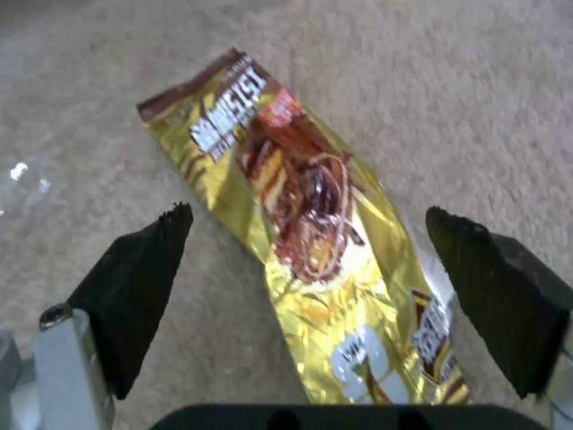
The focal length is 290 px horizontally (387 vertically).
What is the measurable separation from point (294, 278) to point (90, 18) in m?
0.24

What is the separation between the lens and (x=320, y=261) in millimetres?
108

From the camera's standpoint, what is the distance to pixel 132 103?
182mm

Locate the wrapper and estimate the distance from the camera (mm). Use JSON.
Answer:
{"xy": [311, 239], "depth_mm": 112}

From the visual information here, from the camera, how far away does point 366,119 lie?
161mm

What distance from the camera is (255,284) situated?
12.4 cm

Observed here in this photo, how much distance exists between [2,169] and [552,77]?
12.53 inches

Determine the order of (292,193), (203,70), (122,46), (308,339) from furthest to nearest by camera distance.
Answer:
(122,46) > (203,70) > (292,193) > (308,339)

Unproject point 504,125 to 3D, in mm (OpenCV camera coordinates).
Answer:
(115, -36, 152)

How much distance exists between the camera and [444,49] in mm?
180

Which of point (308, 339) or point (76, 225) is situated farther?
point (76, 225)

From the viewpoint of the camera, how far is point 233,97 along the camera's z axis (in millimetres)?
160

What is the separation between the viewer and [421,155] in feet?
0.48

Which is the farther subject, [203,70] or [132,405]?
[203,70]

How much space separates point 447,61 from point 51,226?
0.23 m

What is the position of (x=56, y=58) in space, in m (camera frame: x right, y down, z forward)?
(-0.169, -0.086, 0.210)

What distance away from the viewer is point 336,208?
11.4 cm

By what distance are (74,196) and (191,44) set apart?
0.11m
